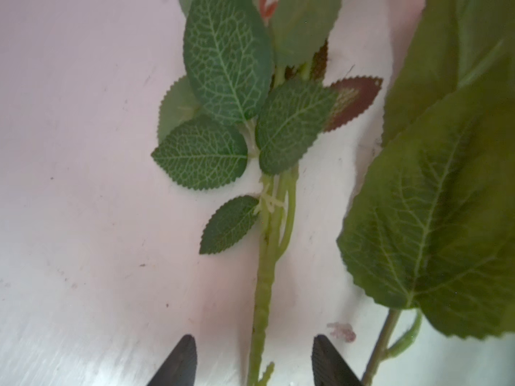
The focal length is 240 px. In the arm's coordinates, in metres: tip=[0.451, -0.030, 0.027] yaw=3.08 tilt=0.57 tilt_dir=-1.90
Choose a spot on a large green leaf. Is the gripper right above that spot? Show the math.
Large green leaf: at (460, 225)
Spot straight below the gripper: (246, 337)
Offset right in the image ≈ 0.065 m
Offset up in the image ≈ 0.045 m
Image right, in the arm's axes = (cos(yaw), sin(yaw)) = (cos(3.08), sin(3.08)) = (-0.998, 0.062)
Image up, in the arm's axes = (-sin(yaw), cos(yaw)) = (-0.062, -0.998)
Move = offset right × image right + offset up × image up = 0.065 × (-0.998, 0.062) + 0.045 × (-0.062, -0.998) = (-0.068, -0.041) m
Goal = tip + move = (0.451, -0.030) + (-0.068, -0.041) = (0.383, -0.071) m
Distance to move = √((-0.068)² + (-0.041)²) = 0.079 m
Lined up (within 0.02 m)? 0.079 ≥ 0.02, so no
